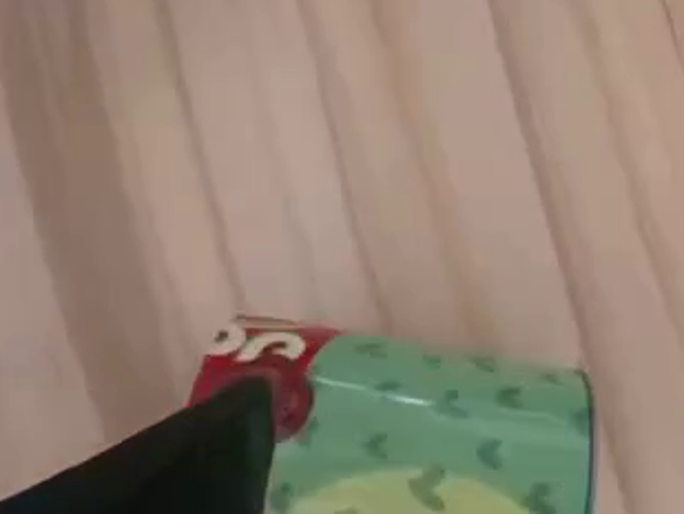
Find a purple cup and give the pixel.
I don't see a purple cup.
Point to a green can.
(417, 486)
